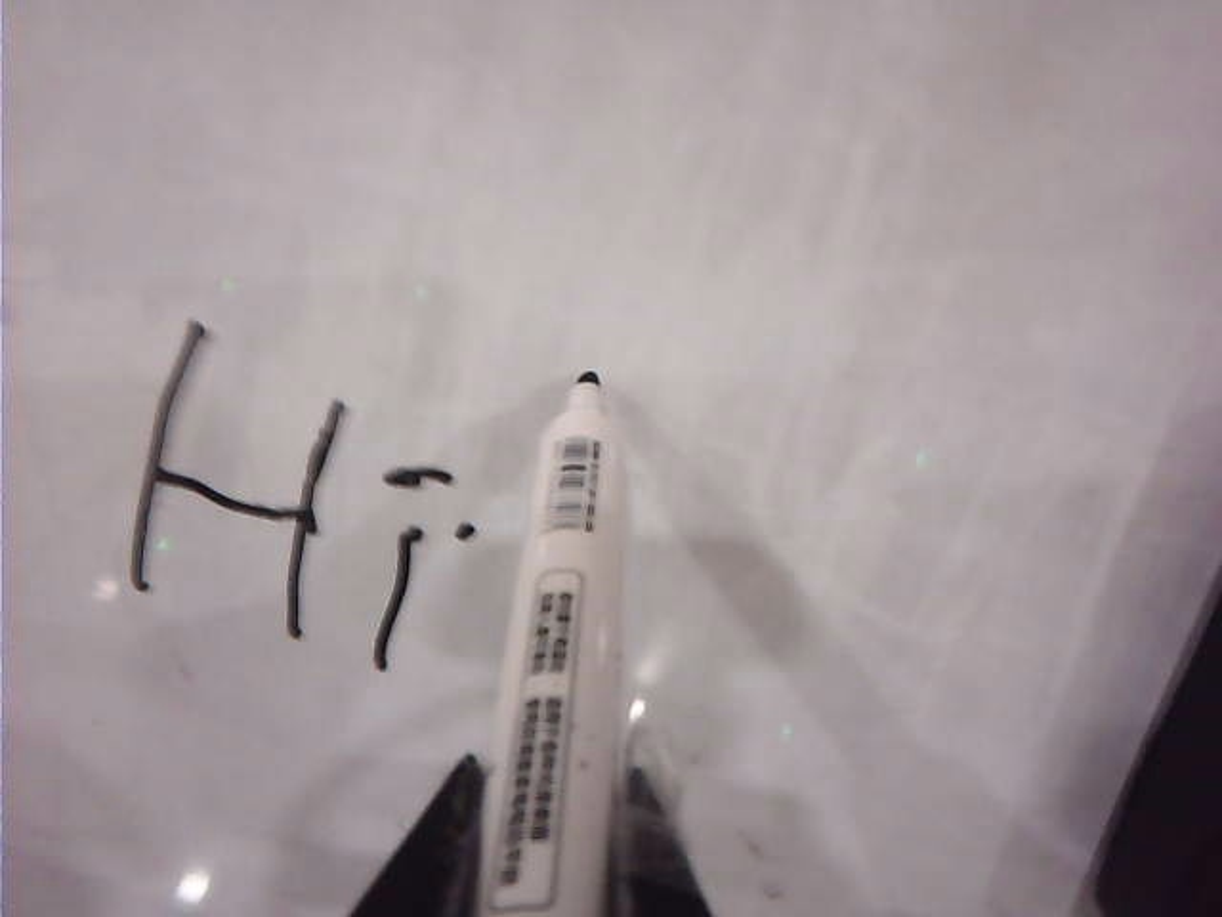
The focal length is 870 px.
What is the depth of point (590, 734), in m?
0.10
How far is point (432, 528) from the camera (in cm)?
20.9
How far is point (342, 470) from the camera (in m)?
0.21
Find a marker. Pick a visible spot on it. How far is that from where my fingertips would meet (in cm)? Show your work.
Where the fingertips would meet: pixel (540, 794), depth ≈ 9.6 cm
Marker: pixel (556, 652), depth ≈ 10.7 cm
Ahead = object depth - fingertip depth = 10.7 - 9.6 = 1.1 cm
Right of the fingertips ≈ 0.1 cm
Down from the fingertips ≈ -1.3 cm
Total distance = sqrt(ahead^2 + right^2 + down^2) = sqrt(1.1^2 + 0.1^2 + (-1.3)^2) = 1.7 cm
